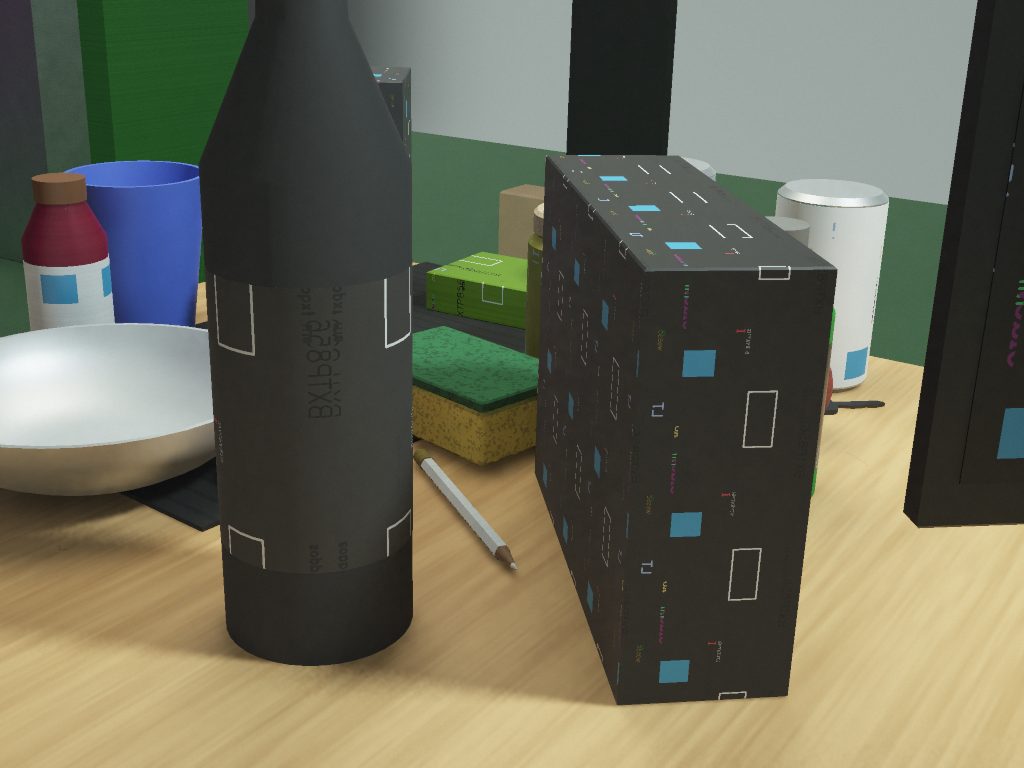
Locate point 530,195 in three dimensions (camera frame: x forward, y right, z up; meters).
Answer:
(2.035, 0.030, 0.302)

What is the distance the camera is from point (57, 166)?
3667 mm

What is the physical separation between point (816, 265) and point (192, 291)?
528 millimetres

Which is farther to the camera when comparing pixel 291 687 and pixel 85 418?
pixel 85 418

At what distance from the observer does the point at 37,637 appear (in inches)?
19.69

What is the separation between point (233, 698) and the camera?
0.47m

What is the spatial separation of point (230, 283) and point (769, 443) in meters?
0.20

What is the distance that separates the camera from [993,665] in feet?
1.64

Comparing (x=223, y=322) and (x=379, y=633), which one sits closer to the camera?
(x=223, y=322)

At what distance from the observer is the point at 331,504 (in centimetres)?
46.4

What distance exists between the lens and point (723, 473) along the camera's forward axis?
0.44 metres

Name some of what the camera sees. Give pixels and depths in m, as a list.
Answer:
- bowl (103,406): 0.704 m
- cup (149,237): 0.801 m

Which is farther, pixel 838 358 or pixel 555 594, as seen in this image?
pixel 838 358

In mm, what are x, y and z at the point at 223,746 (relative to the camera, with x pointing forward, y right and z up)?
(438, -100, -125)

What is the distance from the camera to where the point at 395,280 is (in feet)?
1.49

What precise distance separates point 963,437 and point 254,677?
0.29 m

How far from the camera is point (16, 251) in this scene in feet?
12.57

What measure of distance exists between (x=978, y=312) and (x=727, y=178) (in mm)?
5249
